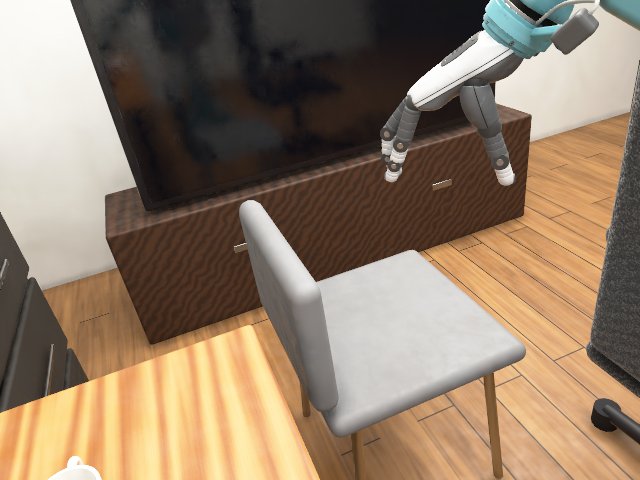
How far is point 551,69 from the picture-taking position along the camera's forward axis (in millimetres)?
3066

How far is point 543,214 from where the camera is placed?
2.472 meters

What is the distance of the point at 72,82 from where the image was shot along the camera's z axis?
2.162 metres

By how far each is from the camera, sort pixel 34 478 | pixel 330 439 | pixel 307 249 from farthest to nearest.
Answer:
pixel 307 249 > pixel 330 439 > pixel 34 478

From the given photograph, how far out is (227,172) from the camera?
187.6cm

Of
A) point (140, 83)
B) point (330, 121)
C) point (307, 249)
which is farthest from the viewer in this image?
point (307, 249)

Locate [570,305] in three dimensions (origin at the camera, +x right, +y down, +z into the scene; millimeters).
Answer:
(948, 248, 1889)

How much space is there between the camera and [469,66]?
444 mm

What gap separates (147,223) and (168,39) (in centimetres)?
63.3

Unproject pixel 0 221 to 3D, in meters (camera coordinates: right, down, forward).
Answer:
(-0.832, -0.048, 1.299)

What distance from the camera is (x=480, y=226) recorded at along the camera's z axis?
2.400 m

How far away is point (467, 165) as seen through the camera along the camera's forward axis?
7.245 ft

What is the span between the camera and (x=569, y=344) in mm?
1723

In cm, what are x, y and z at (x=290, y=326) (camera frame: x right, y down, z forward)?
(-5.6, 16.5, 95.3)

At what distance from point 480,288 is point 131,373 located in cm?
156.5

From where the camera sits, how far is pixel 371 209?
83.58 inches

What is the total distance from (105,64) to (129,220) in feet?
1.817

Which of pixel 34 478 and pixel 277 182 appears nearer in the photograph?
pixel 34 478

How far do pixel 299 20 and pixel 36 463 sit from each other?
152.7 cm

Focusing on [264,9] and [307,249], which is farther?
[307,249]

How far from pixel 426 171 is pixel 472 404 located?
0.993 metres

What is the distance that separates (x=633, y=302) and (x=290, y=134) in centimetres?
132.7

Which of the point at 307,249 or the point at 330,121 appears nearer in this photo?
the point at 330,121
